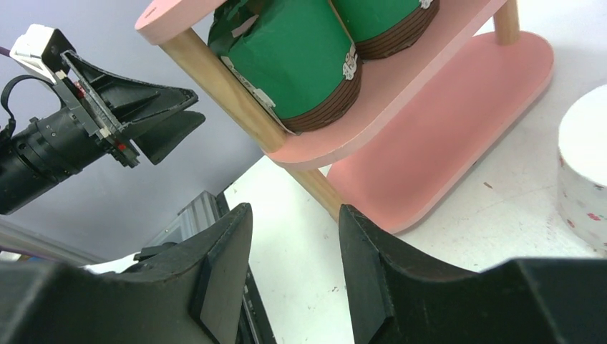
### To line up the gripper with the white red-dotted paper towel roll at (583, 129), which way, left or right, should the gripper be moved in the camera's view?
right

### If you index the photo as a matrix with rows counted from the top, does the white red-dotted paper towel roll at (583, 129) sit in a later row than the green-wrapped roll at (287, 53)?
yes

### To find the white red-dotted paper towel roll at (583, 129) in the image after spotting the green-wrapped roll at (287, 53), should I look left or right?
right

